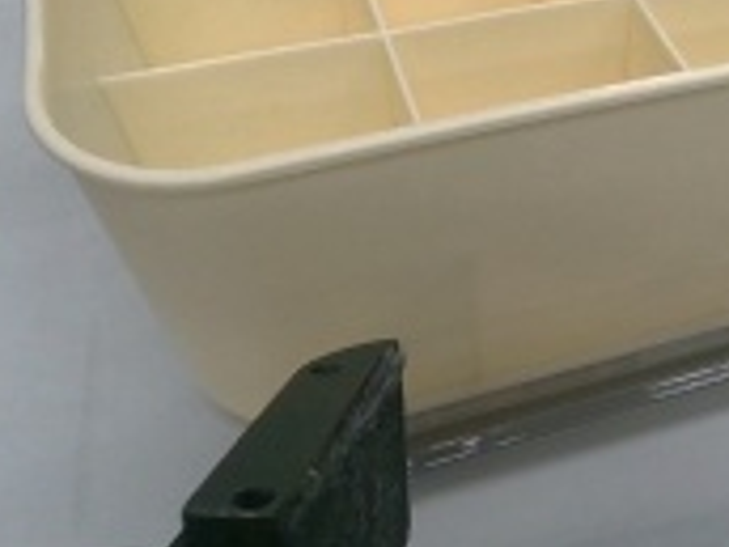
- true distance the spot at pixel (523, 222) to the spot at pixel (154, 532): 9.4 cm
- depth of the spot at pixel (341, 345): 17.2 cm
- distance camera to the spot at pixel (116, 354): 21.8 cm
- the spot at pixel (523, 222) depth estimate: 15.6 cm
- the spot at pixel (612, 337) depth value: 18.9 cm
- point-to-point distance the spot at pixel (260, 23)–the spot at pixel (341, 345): 12.3 cm
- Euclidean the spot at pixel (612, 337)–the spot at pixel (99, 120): 10.6 cm
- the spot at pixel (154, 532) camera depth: 18.7 cm
